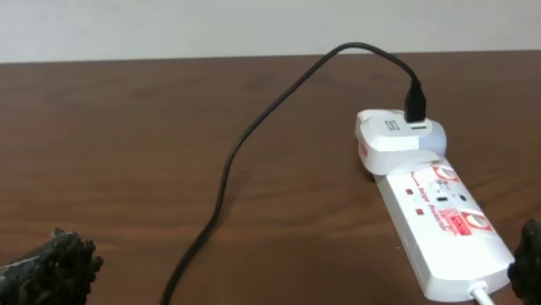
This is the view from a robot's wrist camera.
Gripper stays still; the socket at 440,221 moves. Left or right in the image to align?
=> Left
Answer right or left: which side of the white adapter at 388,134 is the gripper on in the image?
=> Left
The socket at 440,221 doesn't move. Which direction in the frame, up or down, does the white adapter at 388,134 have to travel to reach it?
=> Down
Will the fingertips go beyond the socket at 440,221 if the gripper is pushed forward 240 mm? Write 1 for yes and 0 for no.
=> 1
